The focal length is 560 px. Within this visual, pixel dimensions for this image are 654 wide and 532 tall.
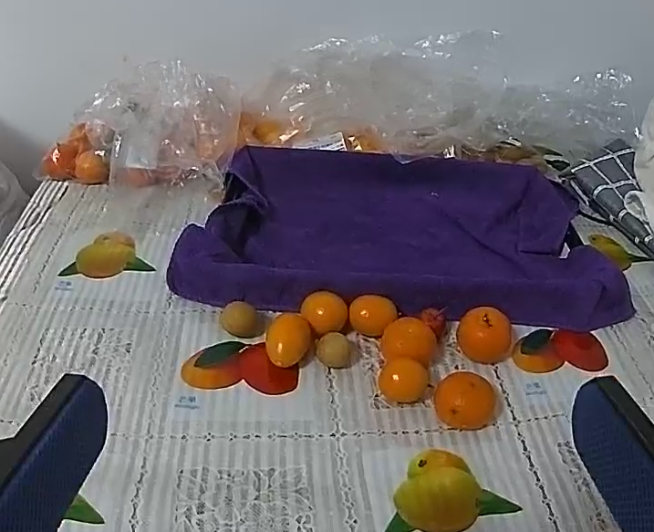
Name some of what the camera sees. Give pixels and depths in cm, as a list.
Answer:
- fruit-print tablecloth (259,518): 29.9 cm
- loose fruits (387,345): 39.2 cm
- purple towel (396,235): 52.5 cm

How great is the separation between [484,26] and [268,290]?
43.2 centimetres

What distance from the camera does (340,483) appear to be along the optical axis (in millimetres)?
323

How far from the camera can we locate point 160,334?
41.4 cm

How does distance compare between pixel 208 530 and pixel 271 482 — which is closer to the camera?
pixel 208 530

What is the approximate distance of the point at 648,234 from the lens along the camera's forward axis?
1.675ft

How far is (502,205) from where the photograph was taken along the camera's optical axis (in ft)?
1.83

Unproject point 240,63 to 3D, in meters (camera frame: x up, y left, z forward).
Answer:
(0.240, 0.105, 0.635)

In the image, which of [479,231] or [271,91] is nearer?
[479,231]

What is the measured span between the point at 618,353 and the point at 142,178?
487 millimetres

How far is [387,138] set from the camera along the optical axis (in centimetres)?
60.3

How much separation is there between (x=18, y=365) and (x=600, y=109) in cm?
61.3

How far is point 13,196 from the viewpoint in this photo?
0.65m

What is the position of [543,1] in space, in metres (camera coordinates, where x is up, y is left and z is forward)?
(0.322, -0.267, 0.599)

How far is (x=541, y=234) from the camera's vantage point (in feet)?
1.71

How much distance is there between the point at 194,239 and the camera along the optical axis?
0.43 meters

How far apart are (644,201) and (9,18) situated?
30.29 inches
